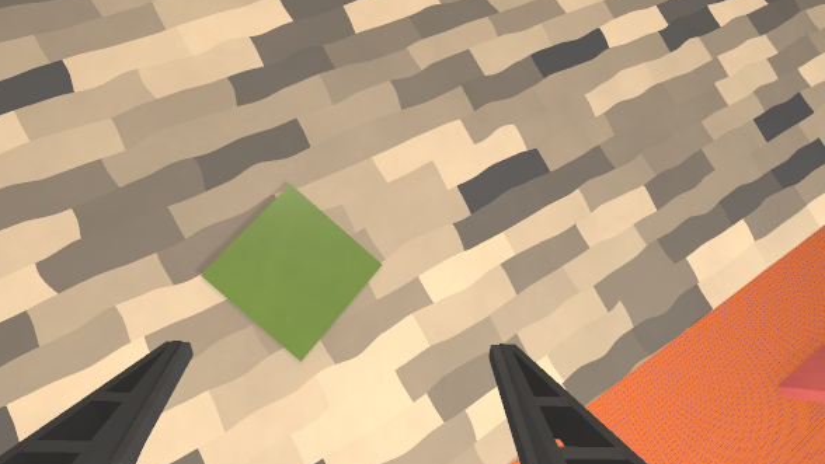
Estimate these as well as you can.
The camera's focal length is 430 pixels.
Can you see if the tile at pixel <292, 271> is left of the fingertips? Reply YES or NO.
YES
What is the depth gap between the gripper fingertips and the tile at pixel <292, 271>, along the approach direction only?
Estimated 7.3 inches.
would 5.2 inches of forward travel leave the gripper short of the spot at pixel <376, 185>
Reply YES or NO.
YES
